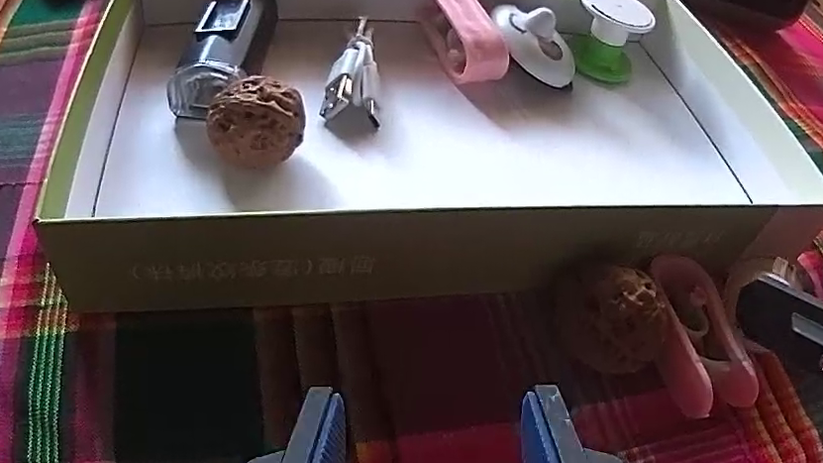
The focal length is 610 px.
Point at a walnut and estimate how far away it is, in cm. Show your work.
Position in the image: (258, 118)
Edges: (256, 76), (256, 168)
Size in the image = 168 - 76 = 92 px
True size ≈ 2.8 cm
Depth = focal length × true size / size in the image = 610 × 2.8 / 92 = 18.6 cm
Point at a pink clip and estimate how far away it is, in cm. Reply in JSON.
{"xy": [462, 33], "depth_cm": 21.9}
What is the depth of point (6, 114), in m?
0.19
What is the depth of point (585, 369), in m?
0.16
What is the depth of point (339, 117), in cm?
20.8
